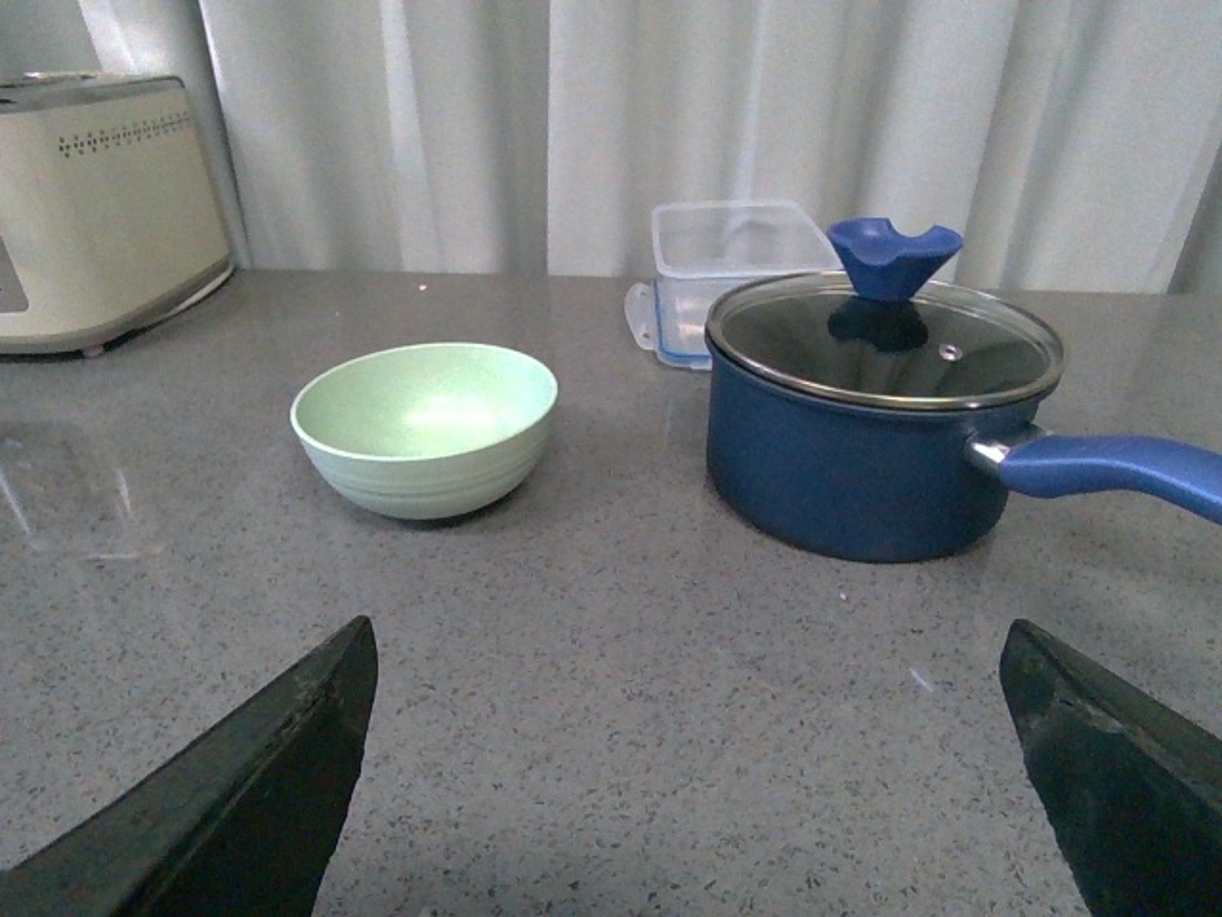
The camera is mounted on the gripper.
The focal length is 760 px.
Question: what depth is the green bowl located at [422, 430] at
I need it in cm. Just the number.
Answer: 44.7

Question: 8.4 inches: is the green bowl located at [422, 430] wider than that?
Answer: no

